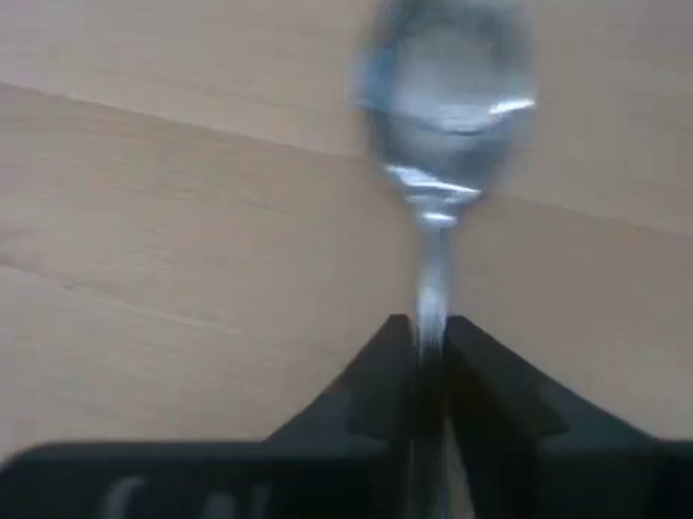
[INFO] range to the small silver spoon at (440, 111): 4 inches
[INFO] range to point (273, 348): 5 inches
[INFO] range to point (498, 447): 3 inches
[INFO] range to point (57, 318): 5 inches
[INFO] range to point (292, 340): 5 inches
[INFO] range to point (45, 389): 5 inches
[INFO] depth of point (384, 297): 5 inches
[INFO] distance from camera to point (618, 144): 5 inches
